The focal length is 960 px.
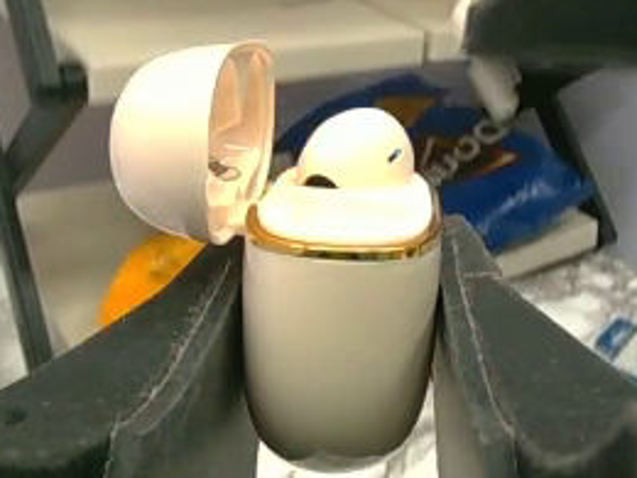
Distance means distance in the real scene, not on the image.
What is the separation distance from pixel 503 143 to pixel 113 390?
77.3cm

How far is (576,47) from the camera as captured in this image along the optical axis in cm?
22.5

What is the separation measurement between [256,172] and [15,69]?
616 millimetres

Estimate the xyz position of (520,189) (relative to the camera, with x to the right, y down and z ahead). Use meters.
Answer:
(0.168, -0.041, 0.787)

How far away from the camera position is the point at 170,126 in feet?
0.38

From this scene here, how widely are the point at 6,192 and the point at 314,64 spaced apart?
0.710 ft

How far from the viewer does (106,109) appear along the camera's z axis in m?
0.81

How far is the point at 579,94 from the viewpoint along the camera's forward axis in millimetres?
892

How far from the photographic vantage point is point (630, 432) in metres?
0.03

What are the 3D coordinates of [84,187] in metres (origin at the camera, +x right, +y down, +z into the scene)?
(-0.195, -0.045, 0.824)

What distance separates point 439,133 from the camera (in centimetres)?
86.7

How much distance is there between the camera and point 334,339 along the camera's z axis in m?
0.10

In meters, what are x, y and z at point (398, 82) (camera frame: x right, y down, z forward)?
(0.081, -0.159, 0.957)

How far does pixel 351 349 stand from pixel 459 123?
0.79 meters

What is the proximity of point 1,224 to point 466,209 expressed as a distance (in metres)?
0.36

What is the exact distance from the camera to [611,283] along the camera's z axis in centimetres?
82.8

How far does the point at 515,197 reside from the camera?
2.568 ft

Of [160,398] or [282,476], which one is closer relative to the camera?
[282,476]
